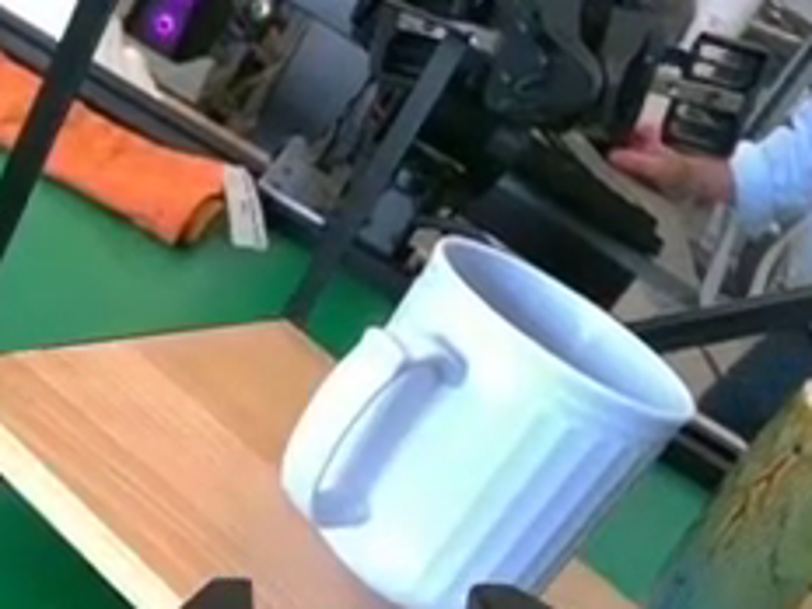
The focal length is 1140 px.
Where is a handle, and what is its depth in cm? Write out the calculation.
Location: (386, 355)
Edge pixels: (305, 511), (416, 337)
Apparent size = √((416 - 305)² + (511 - 337)²) = 206 px
Actual size ≈ 5.8 cm
Distance from the camera = focal length × actual size / apparent size = 1140 × 5.8 / 206 = 32.1 cm
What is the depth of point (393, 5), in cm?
52.4
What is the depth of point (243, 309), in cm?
59.9
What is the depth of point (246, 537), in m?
0.325
